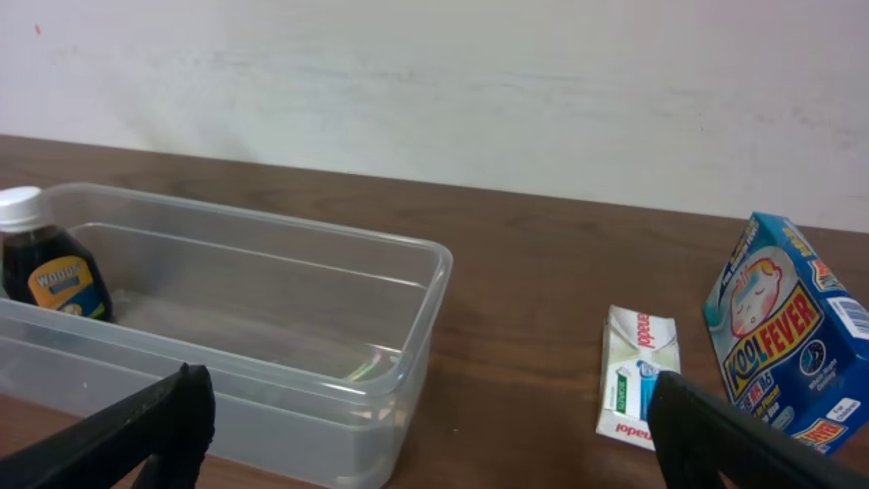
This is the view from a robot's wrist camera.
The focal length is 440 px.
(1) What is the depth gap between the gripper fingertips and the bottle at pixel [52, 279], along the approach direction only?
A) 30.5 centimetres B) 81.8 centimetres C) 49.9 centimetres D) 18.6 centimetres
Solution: D) 18.6 centimetres
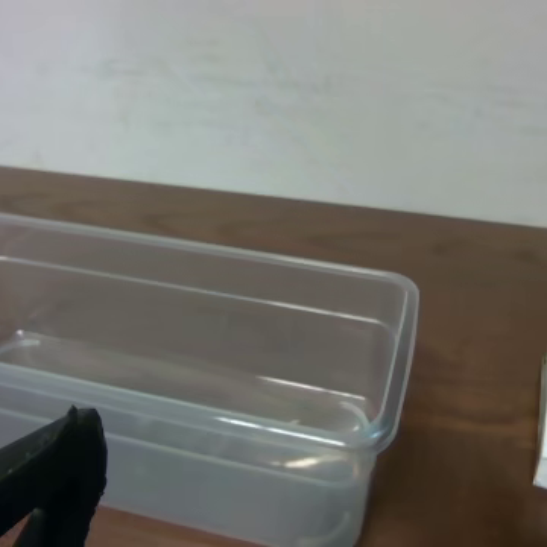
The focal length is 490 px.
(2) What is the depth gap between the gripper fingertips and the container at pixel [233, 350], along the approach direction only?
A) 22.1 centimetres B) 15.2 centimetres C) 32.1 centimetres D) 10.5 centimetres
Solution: A) 22.1 centimetres
